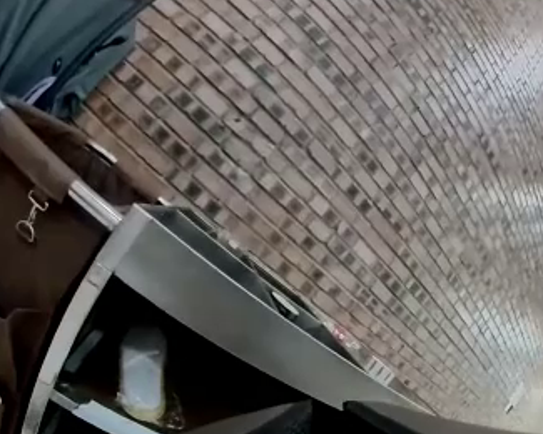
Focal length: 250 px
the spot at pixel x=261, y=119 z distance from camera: 31.5 inches
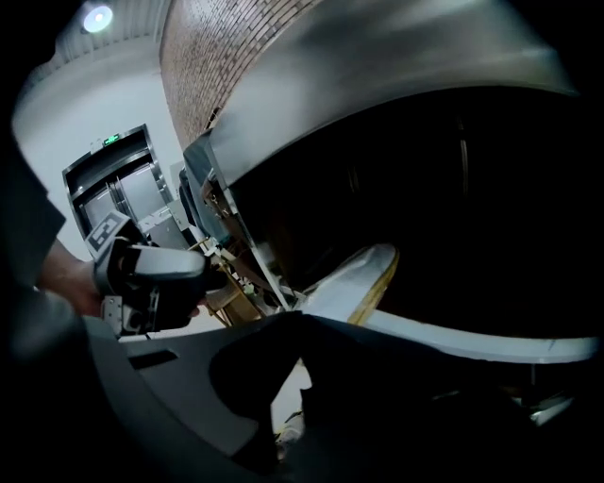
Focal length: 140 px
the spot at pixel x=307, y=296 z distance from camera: 10.6 inches
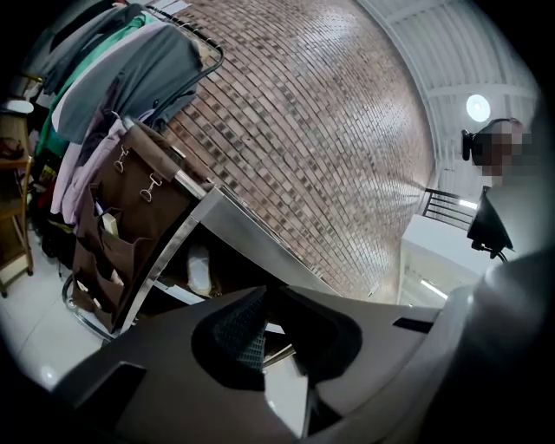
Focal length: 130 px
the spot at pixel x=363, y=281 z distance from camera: 65.5 inches
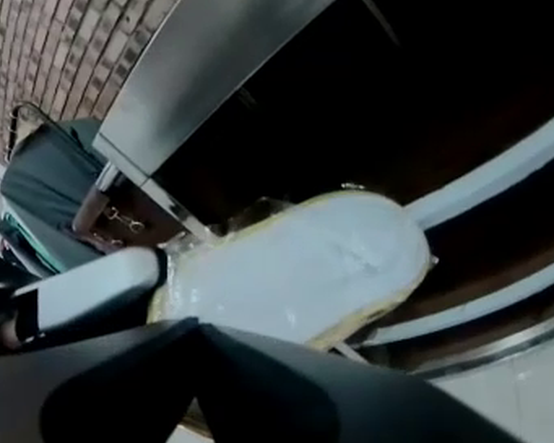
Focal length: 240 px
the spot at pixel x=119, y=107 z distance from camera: 7.0 inches
